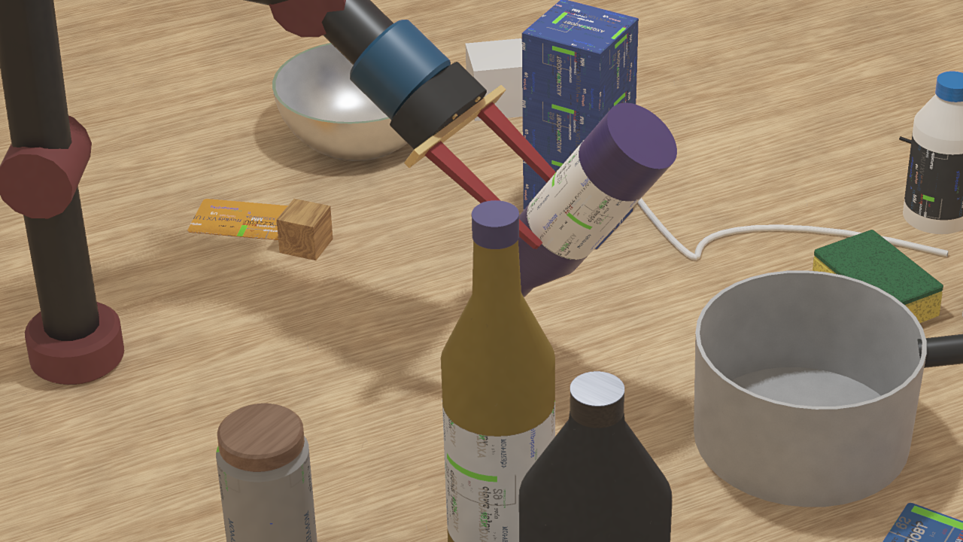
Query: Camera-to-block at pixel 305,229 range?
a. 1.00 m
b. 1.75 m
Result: b
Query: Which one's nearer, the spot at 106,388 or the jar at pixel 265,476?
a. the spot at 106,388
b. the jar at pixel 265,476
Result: b
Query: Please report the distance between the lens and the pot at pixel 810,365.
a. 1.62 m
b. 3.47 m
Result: a
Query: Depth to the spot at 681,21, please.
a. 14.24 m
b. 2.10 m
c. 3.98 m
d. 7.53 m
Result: b
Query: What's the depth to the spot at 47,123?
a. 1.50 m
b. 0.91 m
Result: a
